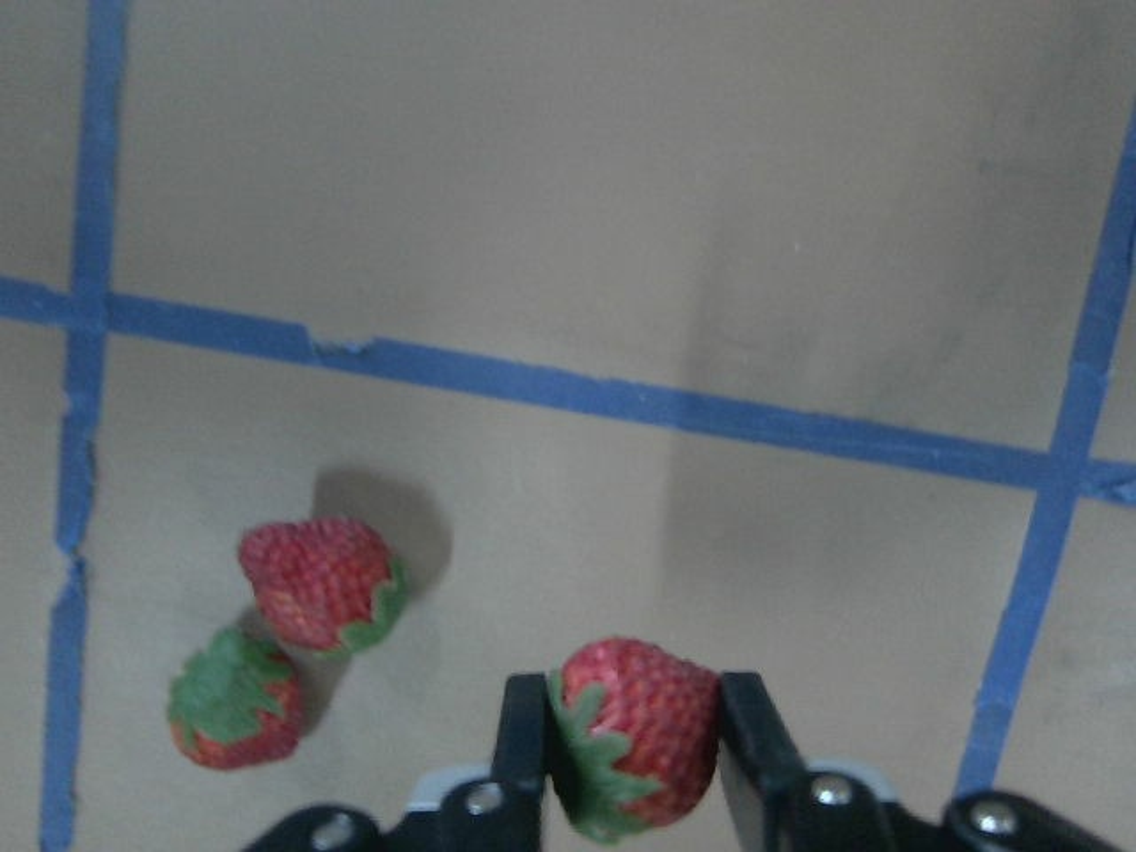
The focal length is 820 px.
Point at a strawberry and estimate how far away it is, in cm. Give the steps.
Pixel: (632, 705)
Endpoints: (563, 740), (716, 740)
Span in the image = 716 - 563 = 153 px
True span: about 2.7 cm
Distance from the camera = focal length * true span / span in the image = 820 * 2.7 / 153 = 14.5 cm
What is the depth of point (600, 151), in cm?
19.2
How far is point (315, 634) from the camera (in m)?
0.185
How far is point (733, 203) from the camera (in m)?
0.193
